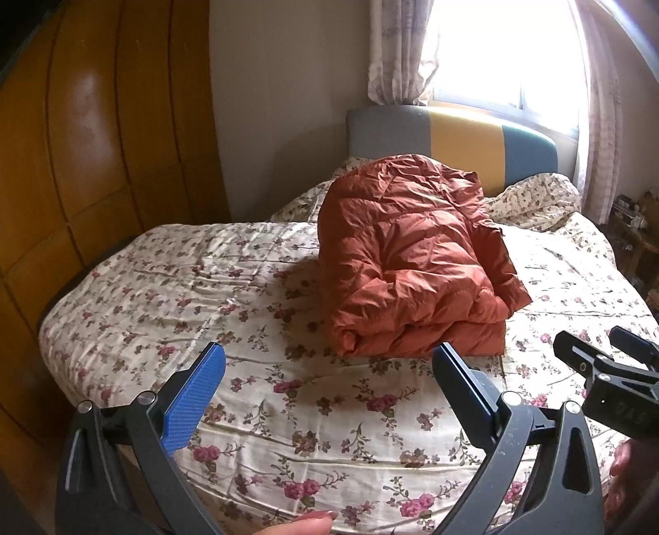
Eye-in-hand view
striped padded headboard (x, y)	x=453, y=136
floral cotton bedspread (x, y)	x=288, y=411
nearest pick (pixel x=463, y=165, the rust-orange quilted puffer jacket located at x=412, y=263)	rust-orange quilted puffer jacket located at x=412, y=263
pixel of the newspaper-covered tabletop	newspaper-covered tabletop not visible
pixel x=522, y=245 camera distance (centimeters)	50.7
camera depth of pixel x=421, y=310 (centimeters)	23.3
